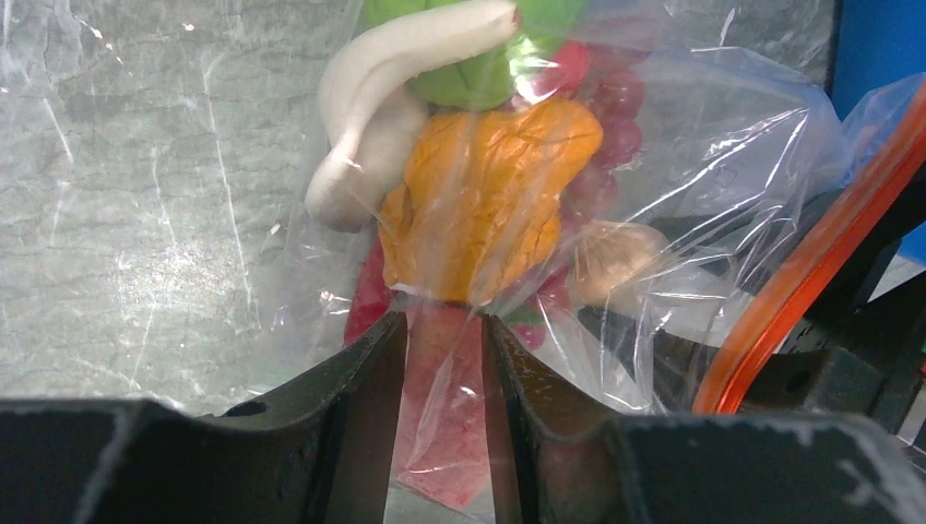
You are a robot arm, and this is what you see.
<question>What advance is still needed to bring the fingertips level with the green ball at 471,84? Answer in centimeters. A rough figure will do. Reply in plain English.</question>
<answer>The gripper's remaining advance to be level with the green ball at 471,84 is 5 cm.</answer>
